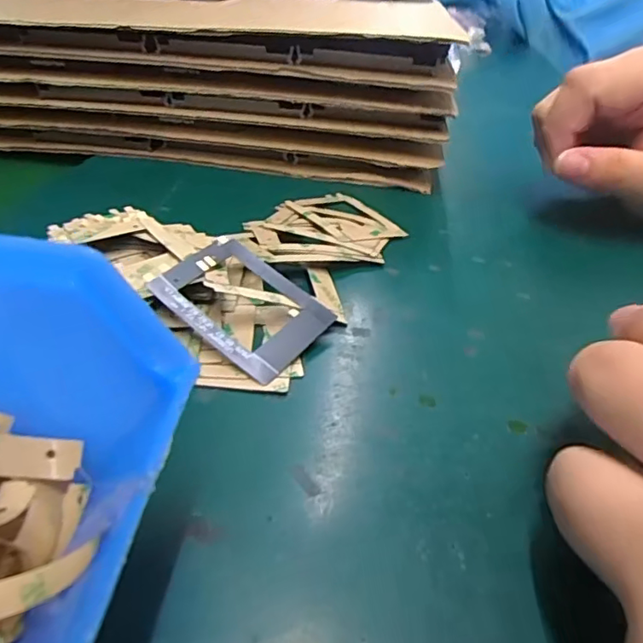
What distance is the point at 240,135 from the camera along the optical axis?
1.003ft

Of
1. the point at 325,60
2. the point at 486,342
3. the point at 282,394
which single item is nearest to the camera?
the point at 282,394

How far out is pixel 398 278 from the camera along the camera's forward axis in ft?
0.757

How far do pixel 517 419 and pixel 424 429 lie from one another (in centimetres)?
3.0

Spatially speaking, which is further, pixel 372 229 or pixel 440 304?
pixel 372 229

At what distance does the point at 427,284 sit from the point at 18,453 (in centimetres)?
16.1

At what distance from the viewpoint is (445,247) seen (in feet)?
0.851

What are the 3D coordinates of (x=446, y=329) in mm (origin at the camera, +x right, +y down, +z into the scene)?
(45, 3, 202)

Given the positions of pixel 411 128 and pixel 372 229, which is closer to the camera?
pixel 372 229

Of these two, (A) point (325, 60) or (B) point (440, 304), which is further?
(A) point (325, 60)

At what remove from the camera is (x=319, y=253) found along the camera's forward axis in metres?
0.228

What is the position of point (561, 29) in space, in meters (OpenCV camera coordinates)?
(0.317, -0.386, 0.733)

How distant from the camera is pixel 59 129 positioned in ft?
1.026

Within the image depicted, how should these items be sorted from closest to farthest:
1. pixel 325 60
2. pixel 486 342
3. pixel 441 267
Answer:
1. pixel 486 342
2. pixel 441 267
3. pixel 325 60

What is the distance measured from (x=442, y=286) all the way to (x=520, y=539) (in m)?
0.114

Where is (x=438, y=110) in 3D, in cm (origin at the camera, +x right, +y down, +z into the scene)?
(6.1, -11.0, 28.9)

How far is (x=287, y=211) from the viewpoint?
26.7 cm

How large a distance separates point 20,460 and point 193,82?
236mm

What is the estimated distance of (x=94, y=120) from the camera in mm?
308

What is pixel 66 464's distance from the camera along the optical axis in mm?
118

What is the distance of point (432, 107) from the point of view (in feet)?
0.950

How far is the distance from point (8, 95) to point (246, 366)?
0.803ft
